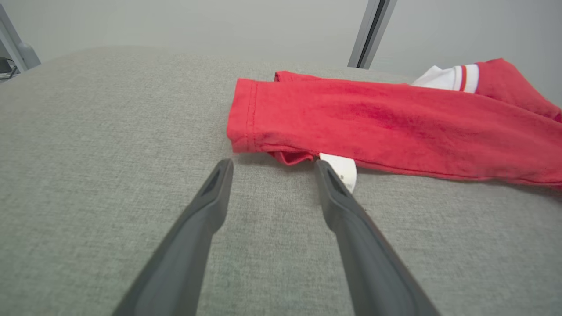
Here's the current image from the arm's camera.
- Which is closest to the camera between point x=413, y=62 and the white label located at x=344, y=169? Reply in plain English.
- The nearer to the camera, of point x=413, y=62 and the white label located at x=344, y=169, is the white label located at x=344, y=169.
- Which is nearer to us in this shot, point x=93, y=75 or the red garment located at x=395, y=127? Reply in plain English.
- Between the red garment located at x=395, y=127 and point x=93, y=75, the nearer to the camera turns out to be the red garment located at x=395, y=127.
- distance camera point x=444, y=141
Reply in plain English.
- The estimated depth of point x=444, y=141 from the camera is 17.0 centimeters.
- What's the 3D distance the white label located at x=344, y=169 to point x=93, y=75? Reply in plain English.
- The white label located at x=344, y=169 and point x=93, y=75 are 30.0 centimeters apart.
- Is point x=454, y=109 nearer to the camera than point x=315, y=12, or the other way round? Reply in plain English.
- Between point x=315, y=12 and point x=454, y=109, the lens is nearest to point x=454, y=109.
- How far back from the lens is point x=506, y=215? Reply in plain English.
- Point x=506, y=215 sits 14.8 centimeters from the camera.
